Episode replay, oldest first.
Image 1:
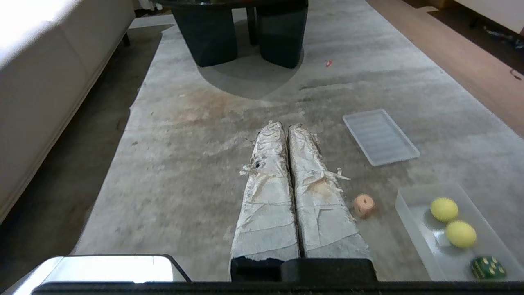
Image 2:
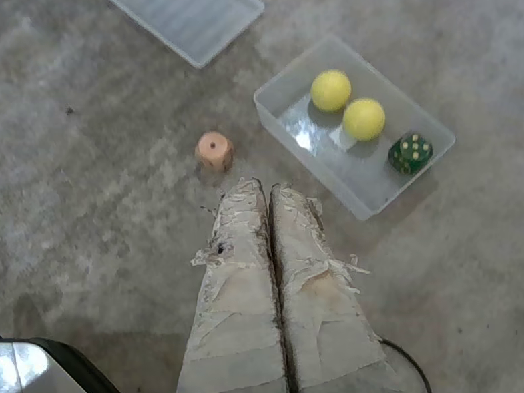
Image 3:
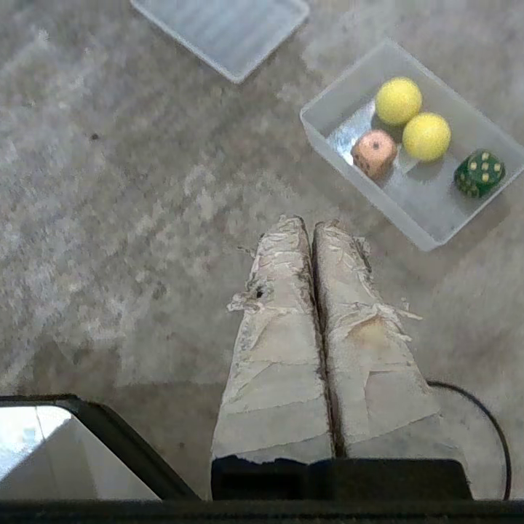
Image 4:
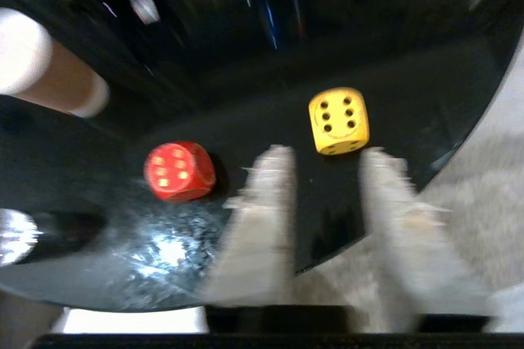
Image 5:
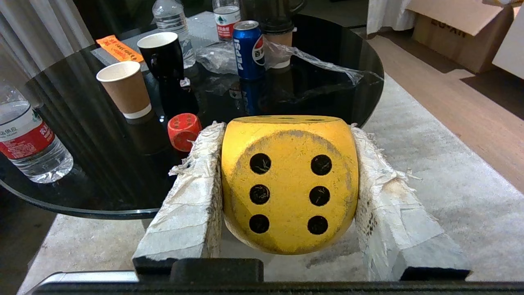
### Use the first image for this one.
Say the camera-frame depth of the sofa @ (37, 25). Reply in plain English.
The depth is 94.1 cm.

